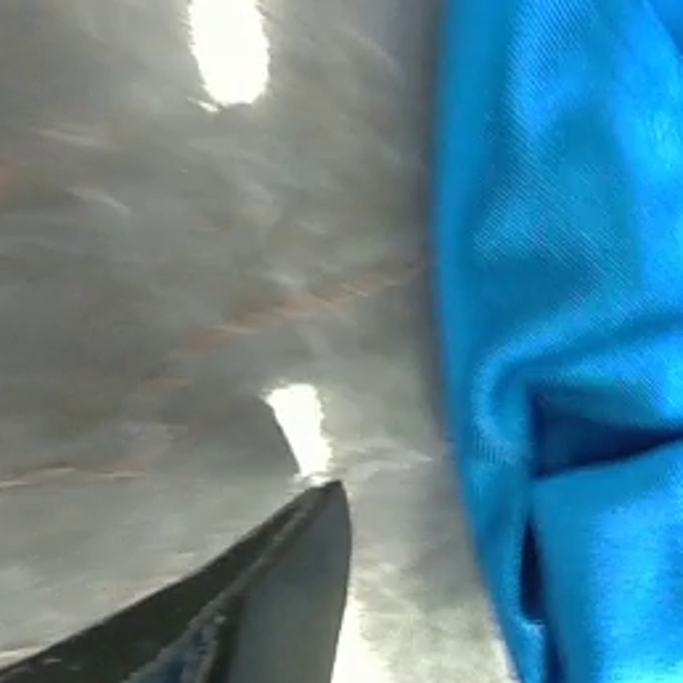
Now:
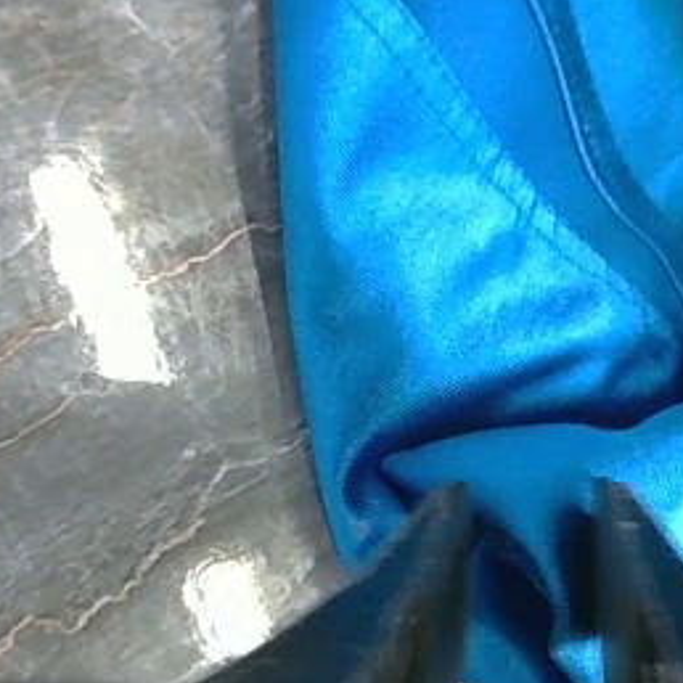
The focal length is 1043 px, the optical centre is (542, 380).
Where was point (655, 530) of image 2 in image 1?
on the gripper
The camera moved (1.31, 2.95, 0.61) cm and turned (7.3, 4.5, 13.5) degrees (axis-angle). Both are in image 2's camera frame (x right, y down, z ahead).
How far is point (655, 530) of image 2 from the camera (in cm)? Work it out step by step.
Match in image 1: it moves with the camera, so can't triangulate
Depth ≈ 12.2 cm
